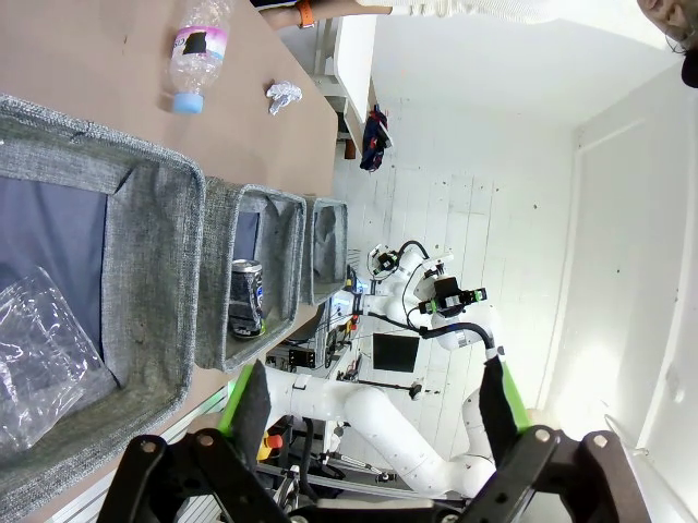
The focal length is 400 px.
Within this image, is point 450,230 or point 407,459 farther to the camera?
point 450,230

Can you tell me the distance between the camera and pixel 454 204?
377.2 cm

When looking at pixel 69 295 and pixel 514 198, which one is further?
pixel 514 198

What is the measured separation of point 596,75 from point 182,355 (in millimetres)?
3098

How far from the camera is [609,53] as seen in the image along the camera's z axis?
74.40 inches

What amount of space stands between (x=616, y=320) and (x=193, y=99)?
314.7 cm

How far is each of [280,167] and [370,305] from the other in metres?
1.638

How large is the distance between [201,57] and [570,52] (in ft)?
8.698

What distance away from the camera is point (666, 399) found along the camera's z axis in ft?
5.815

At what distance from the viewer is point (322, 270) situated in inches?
40.84

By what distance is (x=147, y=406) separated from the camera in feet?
0.999

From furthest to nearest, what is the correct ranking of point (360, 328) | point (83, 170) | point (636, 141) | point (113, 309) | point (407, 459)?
point (360, 328)
point (636, 141)
point (407, 459)
point (113, 309)
point (83, 170)

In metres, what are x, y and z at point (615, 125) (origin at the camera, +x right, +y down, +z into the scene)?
(2.174, -1.173, 2.612)

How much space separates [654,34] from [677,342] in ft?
5.894

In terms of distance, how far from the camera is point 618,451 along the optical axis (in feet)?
0.266

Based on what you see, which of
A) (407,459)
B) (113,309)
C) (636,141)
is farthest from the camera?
(636,141)

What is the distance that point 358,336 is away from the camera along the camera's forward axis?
3.152m

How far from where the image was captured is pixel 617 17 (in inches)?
57.26

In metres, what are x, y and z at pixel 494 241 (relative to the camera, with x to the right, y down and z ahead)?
(1.402, -0.260, 3.736)

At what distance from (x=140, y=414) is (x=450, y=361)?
373.4 centimetres

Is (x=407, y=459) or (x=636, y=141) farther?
(x=636, y=141)

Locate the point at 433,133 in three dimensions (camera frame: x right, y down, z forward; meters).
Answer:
(0.809, -1.343, 3.750)

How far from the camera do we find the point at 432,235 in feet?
12.530
